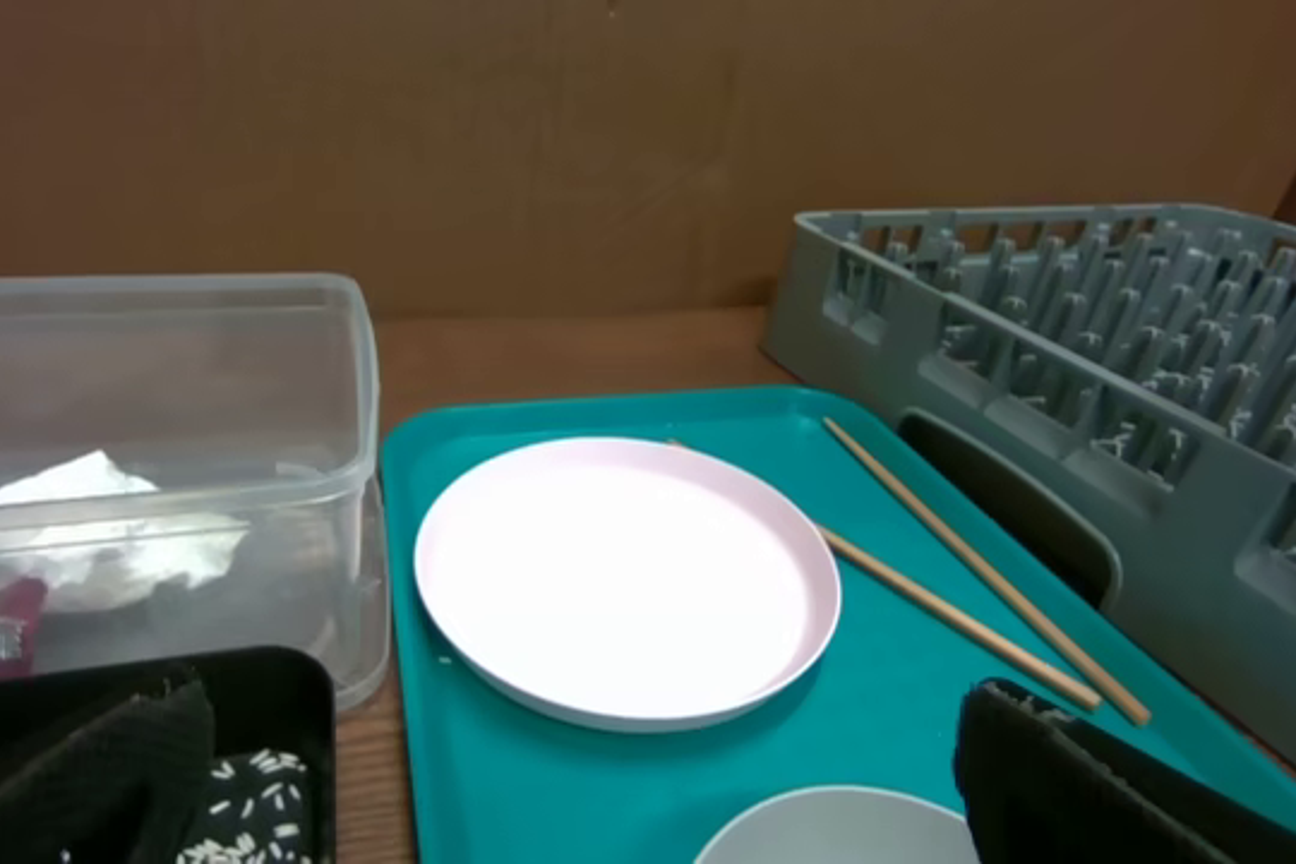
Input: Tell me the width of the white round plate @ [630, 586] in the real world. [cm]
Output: It's about 18.2 cm across.
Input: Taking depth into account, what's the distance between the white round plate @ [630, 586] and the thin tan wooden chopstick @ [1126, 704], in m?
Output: About 0.211 m.
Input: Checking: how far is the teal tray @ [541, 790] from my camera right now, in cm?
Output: Maybe 26.9 cm.
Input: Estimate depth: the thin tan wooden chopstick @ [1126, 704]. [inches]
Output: 12.6 in.
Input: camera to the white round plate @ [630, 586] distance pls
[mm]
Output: The white round plate @ [630, 586] sits about 356 mm away.
